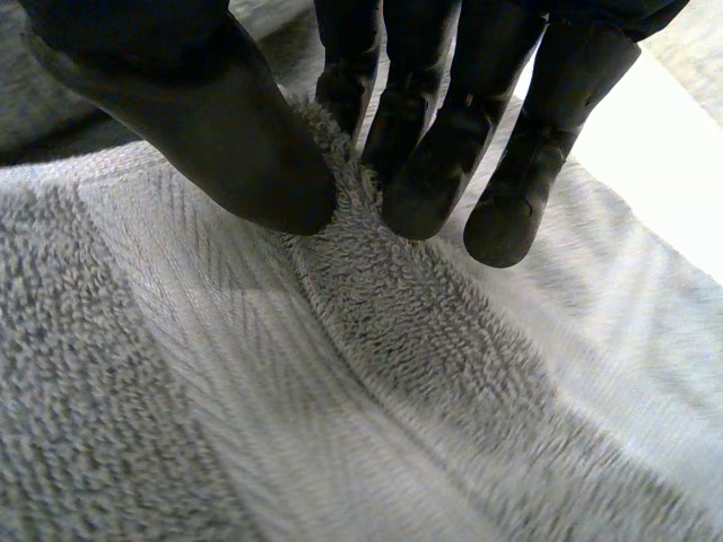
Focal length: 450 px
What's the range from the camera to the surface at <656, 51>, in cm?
approximately 62.9 cm
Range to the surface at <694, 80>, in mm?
approximately 580 mm
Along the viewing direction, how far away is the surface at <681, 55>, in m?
approximately 0.598 m
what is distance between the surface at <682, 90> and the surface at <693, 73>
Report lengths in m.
approximately 0.030 m
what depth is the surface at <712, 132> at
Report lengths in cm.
approximately 50.5 cm
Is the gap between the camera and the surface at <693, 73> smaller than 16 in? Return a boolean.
false
